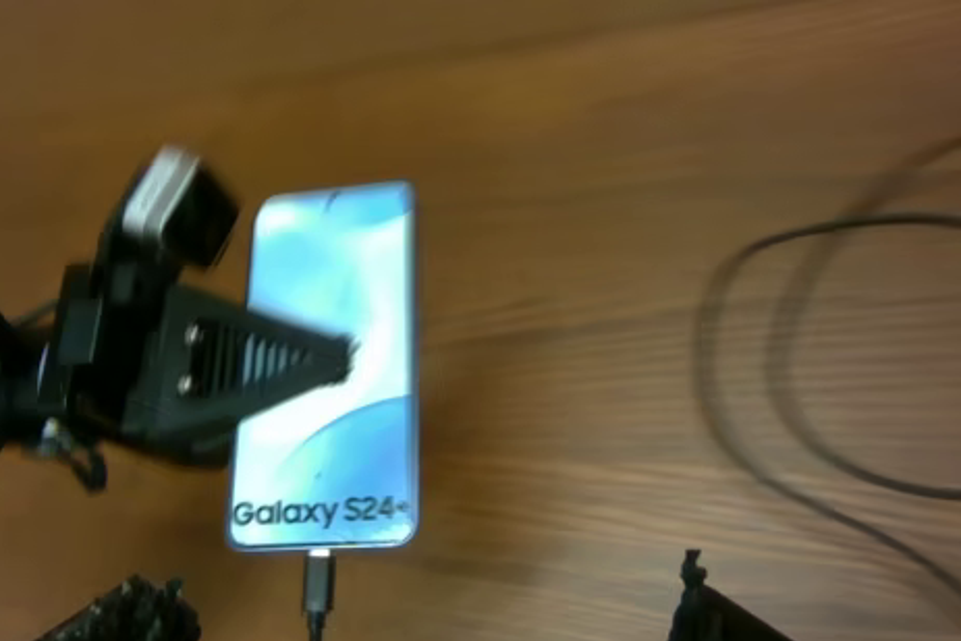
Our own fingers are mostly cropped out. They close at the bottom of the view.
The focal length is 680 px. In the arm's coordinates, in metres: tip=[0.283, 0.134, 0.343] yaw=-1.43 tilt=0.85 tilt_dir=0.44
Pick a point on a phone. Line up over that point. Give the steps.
Phone: pixel (322, 494)
Spot straight below the gripper: (616, 628)
Gap right in the picture ≈ -0.090 m
Gap up in the picture ≈ 0.047 m
Picture right, in the arm's axes = (cos(yaw), sin(yaw)) = (cos(-1.43), sin(-1.43)) = (0.140, -0.990)
Picture up, in the arm's axes = (-sin(yaw), cos(yaw)) = (0.990, 0.140)
Move = gap right × picture right + gap up × picture up = -0.090 × (0.140, -0.990) + 0.047 × (0.990, 0.140) = (0.034, 0.096) m
New position = tip + move = (0.283, 0.134) + (0.034, 0.096) = (0.317, 0.230) m
Length of the move = √(0.034² + 0.096²) = 0.102 m
Already lined up (within 0.02 m)? 0.102 ≥ 0.02, so no
